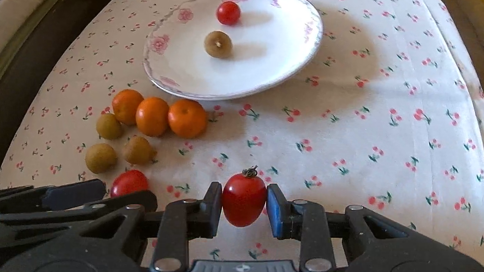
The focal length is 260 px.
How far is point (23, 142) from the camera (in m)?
0.25
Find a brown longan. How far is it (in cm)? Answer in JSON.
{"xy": [218, 44], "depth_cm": 23.8}
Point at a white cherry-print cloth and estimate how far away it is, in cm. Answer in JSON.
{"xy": [377, 114], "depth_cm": 19.9}
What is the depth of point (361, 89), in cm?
21.4
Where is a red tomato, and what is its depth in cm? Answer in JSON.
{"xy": [243, 199], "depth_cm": 13.0}
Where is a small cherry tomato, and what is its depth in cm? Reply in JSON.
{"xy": [227, 12], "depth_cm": 26.5}
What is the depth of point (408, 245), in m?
0.06
